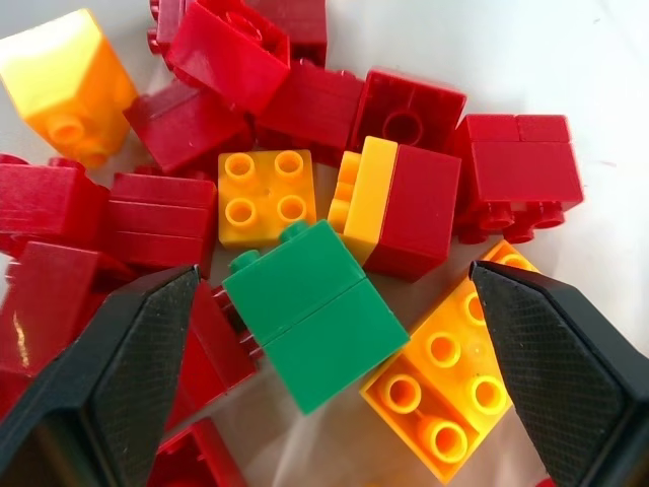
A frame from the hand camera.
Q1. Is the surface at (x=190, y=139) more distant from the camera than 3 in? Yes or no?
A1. Yes

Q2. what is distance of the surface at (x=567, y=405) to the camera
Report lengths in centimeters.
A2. 6.7

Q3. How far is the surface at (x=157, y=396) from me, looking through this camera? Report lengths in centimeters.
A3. 7.5

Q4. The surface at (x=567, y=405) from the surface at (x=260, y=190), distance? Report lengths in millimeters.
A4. 96

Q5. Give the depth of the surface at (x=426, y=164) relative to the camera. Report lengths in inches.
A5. 4.6

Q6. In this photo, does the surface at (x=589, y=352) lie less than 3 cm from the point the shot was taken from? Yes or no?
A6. No

